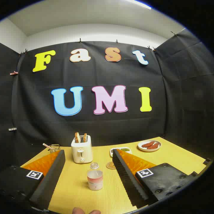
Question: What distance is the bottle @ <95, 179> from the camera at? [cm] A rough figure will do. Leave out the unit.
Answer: 26

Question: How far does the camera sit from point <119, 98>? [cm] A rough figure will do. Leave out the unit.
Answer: 99

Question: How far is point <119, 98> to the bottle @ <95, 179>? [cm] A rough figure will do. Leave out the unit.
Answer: 85

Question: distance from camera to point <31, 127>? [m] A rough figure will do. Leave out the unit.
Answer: 0.74

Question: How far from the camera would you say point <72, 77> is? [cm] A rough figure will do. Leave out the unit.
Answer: 90

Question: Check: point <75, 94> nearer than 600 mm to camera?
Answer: Nope

